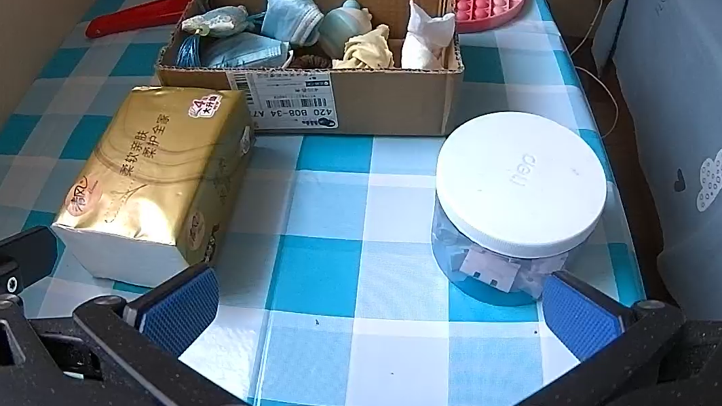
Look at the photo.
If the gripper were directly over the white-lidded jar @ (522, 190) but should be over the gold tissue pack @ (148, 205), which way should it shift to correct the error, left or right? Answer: left
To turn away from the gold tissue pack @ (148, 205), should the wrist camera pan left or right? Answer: right
